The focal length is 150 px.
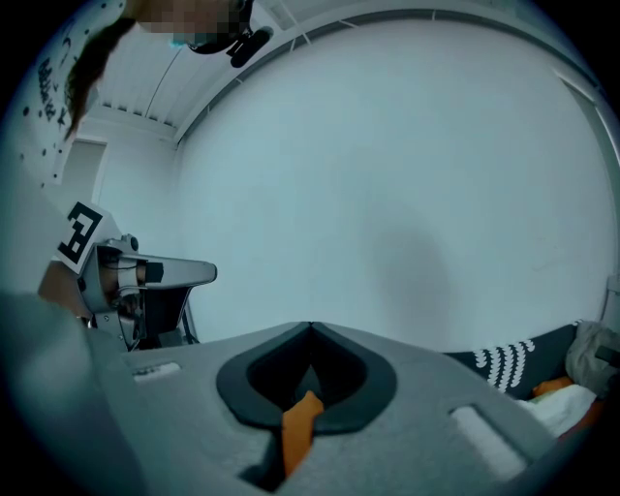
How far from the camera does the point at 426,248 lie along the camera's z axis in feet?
1.32

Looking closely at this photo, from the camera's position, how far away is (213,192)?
91.2 cm

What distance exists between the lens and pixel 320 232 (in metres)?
0.56

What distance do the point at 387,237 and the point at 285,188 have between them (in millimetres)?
477

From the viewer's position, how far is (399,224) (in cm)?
43.9

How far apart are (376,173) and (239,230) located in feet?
2.38

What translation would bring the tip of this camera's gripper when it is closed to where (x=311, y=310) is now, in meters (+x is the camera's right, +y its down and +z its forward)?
(0.003, 0.204, 0.477)

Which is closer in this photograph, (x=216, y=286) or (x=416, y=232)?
(x=416, y=232)

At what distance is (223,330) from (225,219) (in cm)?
80.4

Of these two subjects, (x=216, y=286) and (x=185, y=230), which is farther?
(x=185, y=230)

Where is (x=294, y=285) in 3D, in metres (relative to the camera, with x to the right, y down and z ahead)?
(-0.075, 0.156, 0.617)

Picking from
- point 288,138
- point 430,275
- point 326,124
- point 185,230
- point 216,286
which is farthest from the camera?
point 185,230

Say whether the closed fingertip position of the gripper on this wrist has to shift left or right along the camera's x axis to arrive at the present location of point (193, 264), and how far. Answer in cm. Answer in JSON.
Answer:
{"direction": "left", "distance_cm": 12.8}

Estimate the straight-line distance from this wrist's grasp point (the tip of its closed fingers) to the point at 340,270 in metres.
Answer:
0.44

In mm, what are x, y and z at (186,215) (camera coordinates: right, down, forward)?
(-1233, -329, 1156)

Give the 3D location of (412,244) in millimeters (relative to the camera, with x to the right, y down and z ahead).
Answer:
(325, -15, 423)

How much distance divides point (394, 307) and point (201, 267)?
1.772 feet

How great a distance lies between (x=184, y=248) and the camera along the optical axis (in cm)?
118.3

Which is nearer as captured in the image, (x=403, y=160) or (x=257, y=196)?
(x=403, y=160)

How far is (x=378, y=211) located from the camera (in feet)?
1.54

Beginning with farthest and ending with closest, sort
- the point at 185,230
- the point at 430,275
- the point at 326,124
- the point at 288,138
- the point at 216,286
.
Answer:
1. the point at 185,230
2. the point at 216,286
3. the point at 288,138
4. the point at 326,124
5. the point at 430,275

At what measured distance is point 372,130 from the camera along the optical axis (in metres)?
0.45

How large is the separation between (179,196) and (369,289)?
6.690ft

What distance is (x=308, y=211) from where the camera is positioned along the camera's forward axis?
58.5 centimetres

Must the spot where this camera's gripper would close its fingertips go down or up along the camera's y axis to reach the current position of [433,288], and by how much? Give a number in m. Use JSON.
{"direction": "down", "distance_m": 0.075}

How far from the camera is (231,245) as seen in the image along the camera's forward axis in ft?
2.66

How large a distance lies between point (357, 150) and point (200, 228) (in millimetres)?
1216
